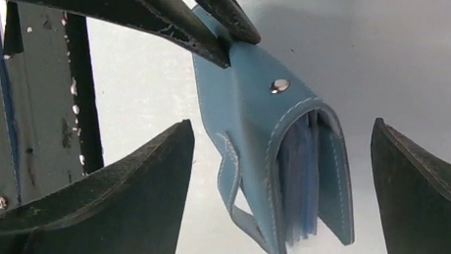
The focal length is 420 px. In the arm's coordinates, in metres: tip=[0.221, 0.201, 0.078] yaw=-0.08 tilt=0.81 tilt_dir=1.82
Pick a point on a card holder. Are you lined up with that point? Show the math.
Card holder: pixel (274, 128)
Spot straight below the gripper: (280, 132)
Gap right in the picture: about 0.005 m
Gap up in the picture: about 0.005 m
Picture right, in the arm's axes = (cos(yaw), sin(yaw)) = (cos(-0.08), sin(-0.08)) = (0.997, -0.080)
Picture up, in the arm's axes = (-sin(yaw), cos(yaw)) = (0.080, 0.997)
Move = gap right * picture right + gap up * picture up = 0.005 * (0.997, -0.080) + 0.005 * (0.080, 0.997) = (0.005, 0.005) m
Goal = tip + move = (0.221, 0.201) + (0.005, 0.005) = (0.226, 0.206) m
Distance to move = sqrt(0.005^2 + 0.005^2) = 0.007 m
Lined up (within 0.02 m)? 0.007 < 0.02, so yes
